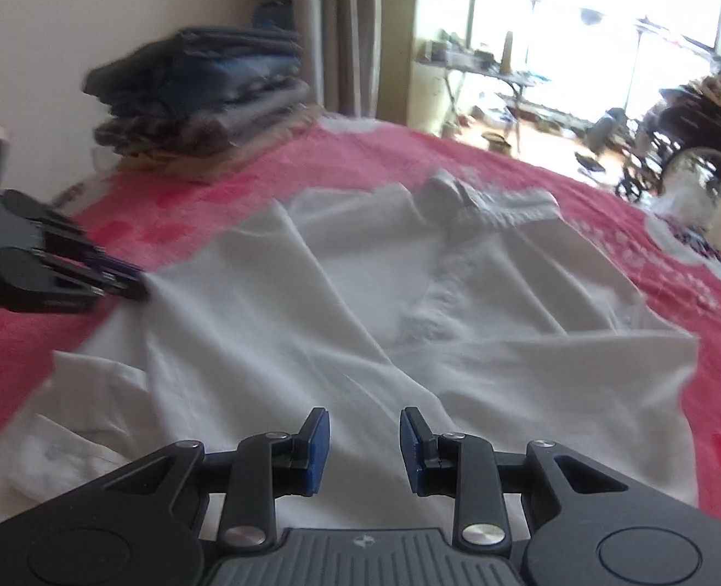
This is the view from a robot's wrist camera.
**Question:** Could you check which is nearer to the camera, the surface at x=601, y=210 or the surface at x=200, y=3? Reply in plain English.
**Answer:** The surface at x=601, y=210 is nearer.

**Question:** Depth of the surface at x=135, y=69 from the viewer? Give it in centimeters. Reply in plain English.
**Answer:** Looks like 39.8 centimetres.

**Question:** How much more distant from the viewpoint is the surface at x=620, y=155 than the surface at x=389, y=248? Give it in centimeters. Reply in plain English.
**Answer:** The surface at x=620, y=155 is farther by 143.5 centimetres.

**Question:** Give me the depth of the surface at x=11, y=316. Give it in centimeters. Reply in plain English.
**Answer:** The camera is 26.6 centimetres from the surface at x=11, y=316.

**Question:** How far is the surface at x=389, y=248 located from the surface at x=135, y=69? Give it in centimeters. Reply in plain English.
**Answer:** My estimate is 39.0 centimetres.

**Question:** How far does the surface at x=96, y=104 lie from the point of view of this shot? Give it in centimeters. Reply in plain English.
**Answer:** About 97.8 centimetres from the camera.

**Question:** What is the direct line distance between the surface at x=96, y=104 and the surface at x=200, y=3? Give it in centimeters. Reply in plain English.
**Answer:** Roughly 50.3 centimetres in a straight line.

